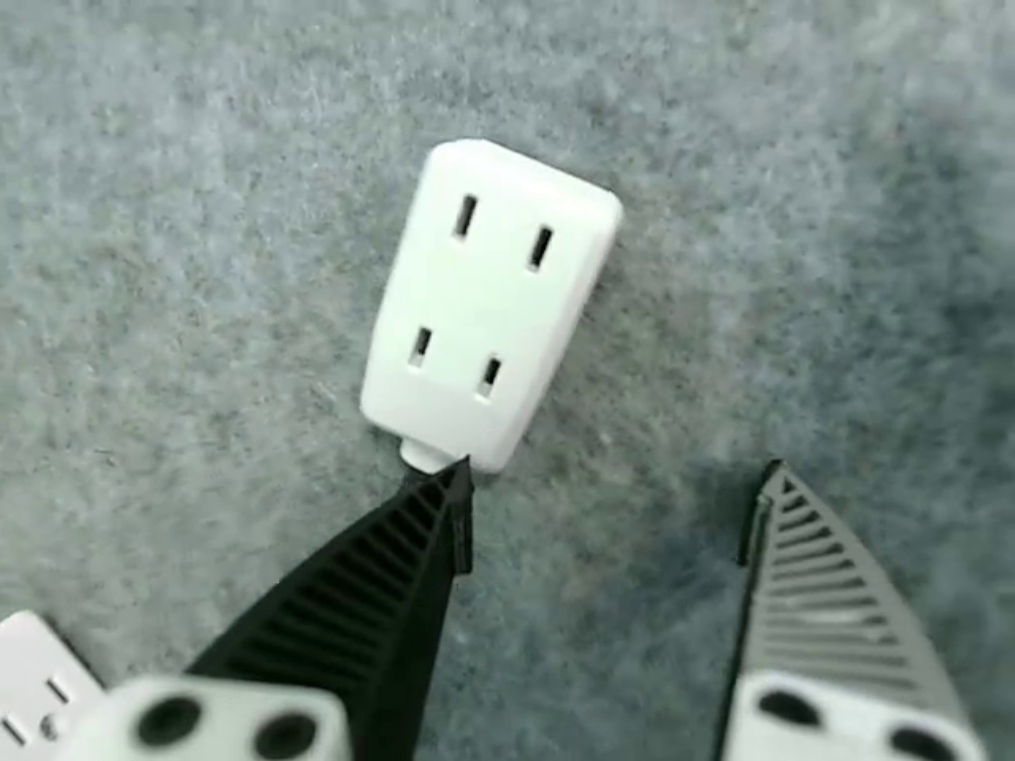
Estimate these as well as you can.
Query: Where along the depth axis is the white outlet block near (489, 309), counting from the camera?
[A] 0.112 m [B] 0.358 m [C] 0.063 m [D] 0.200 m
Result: A
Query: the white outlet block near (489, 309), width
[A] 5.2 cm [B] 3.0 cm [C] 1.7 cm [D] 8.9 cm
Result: B
